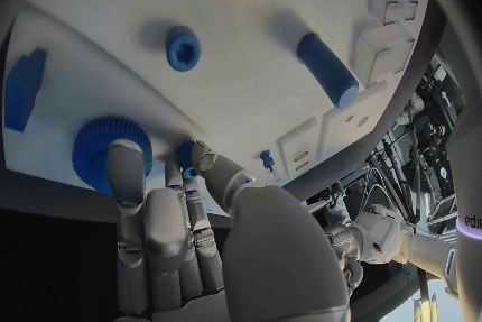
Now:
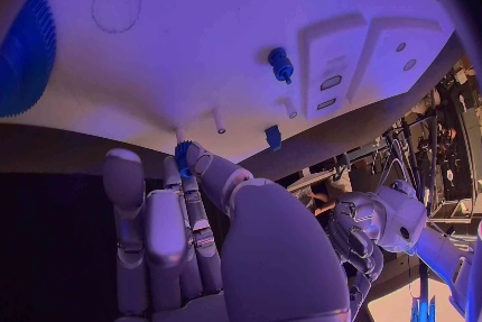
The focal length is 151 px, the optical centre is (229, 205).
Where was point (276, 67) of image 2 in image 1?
[264, 163]
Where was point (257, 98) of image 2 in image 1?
[254, 174]
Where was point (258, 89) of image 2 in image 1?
[254, 170]
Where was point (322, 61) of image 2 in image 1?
[292, 149]
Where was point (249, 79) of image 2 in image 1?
[249, 167]
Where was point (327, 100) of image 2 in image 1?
[302, 163]
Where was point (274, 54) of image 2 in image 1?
[262, 154]
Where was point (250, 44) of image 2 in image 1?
[249, 153]
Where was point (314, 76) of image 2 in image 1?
[288, 157]
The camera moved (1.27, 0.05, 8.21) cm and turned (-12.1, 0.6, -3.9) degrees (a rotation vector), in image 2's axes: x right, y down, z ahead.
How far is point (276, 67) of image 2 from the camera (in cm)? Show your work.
Match in image 1: (264, 163)
Lens distortion: too large to triangulate
Depth by eye ≈ 8.4 cm
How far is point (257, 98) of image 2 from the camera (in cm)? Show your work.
Match in image 1: (254, 174)
Lens distortion: too large to triangulate
Depth by eye ≈ 12.8 cm
